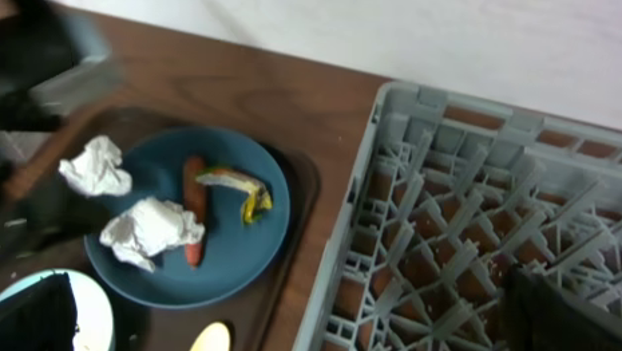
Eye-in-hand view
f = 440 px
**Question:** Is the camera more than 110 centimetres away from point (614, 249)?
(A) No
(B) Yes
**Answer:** (A) No

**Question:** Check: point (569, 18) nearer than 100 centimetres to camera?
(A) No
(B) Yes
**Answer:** (B) Yes

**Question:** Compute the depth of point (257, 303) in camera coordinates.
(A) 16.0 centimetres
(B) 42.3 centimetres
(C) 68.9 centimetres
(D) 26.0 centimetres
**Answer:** (B) 42.3 centimetres

